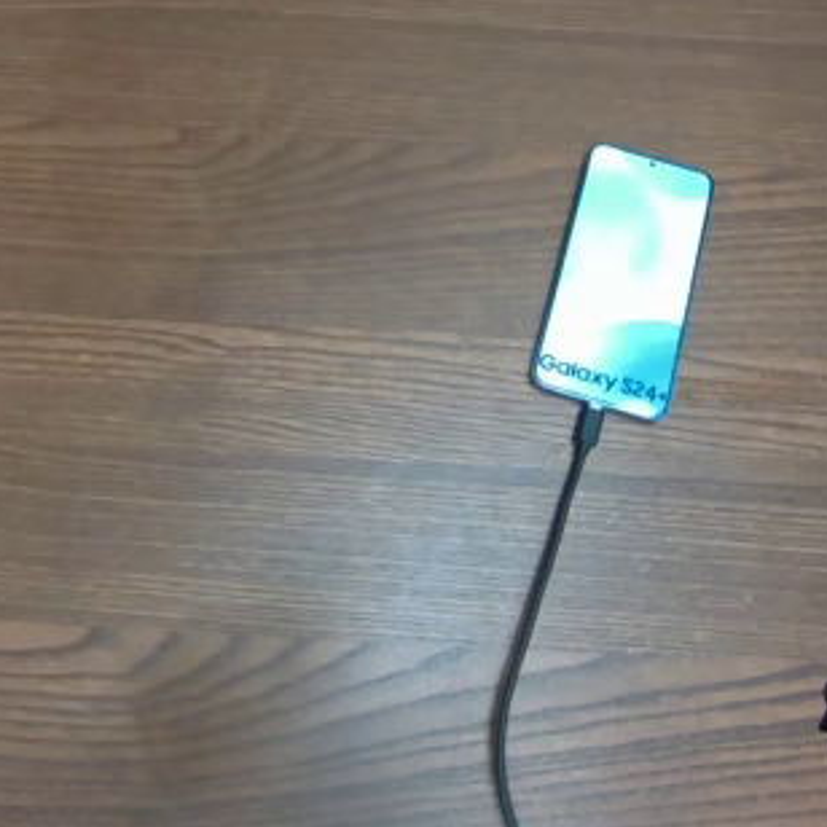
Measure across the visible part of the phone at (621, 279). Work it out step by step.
Real size ~ 7.3 cm
Endpoints: (560, 264), (688, 297)
Size in the image = sqrt((688 - 560)**2 + (297 - 264)**2) = 132 px
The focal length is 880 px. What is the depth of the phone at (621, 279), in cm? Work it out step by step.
Distance = focal length * real size / size in the image = 880 * 7.3 / 132 = 48.7 cm
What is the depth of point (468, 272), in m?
0.495
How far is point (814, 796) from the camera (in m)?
0.417
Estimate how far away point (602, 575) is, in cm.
44.5
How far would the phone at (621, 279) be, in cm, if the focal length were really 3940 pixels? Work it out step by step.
Distance = focal length * real size / size in the image = 3940 * 7.3 / 132 = 217.9 cm
